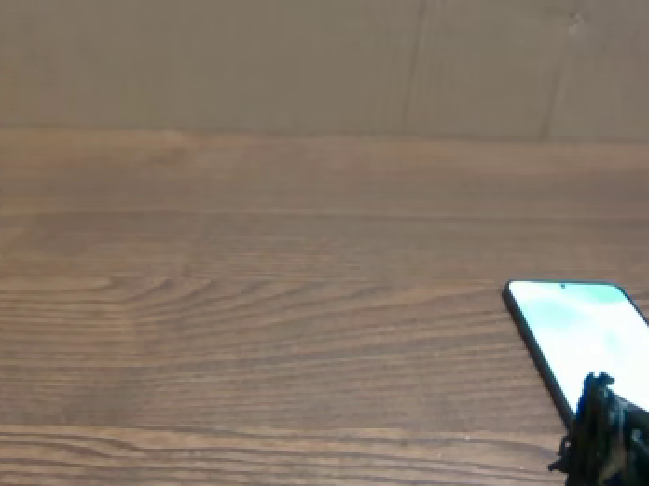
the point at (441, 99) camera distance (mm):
624
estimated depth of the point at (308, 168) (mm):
550
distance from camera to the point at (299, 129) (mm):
623
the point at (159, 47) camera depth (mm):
562
